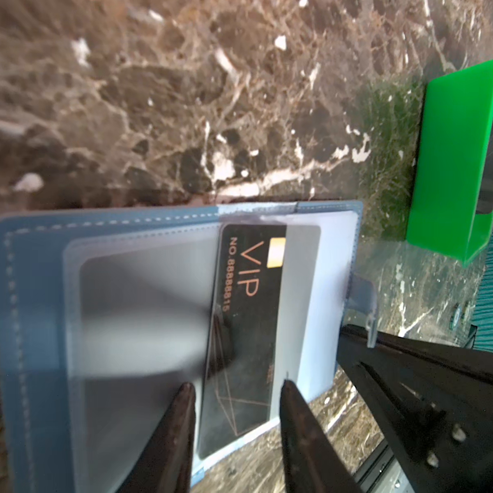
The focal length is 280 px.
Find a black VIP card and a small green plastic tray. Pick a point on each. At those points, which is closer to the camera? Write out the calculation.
Black VIP card: pixel (240, 353), depth ≈ 10.8 cm
Small green plastic tray: pixel (446, 228), depth ≈ 19.5 cm
Comparison: 10.8 < 19.5
Closer: black VIP card
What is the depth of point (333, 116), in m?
0.133
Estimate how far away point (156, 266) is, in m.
0.081
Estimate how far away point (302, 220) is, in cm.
12.1
